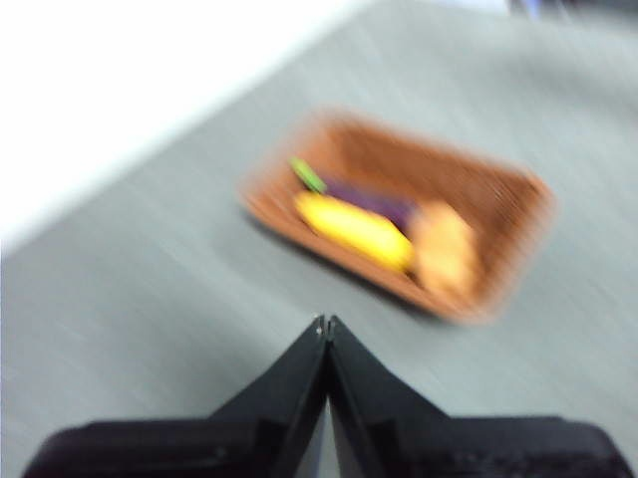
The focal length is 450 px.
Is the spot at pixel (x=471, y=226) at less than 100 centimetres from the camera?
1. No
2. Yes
2

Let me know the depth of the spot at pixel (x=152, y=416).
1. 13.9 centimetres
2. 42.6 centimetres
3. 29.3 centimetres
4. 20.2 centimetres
2

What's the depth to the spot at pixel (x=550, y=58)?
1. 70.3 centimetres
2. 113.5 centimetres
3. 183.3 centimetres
1

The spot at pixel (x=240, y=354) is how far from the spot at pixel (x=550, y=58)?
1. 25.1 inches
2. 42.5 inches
1

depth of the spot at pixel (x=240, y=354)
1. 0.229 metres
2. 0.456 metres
2

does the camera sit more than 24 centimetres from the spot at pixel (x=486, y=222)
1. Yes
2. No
1

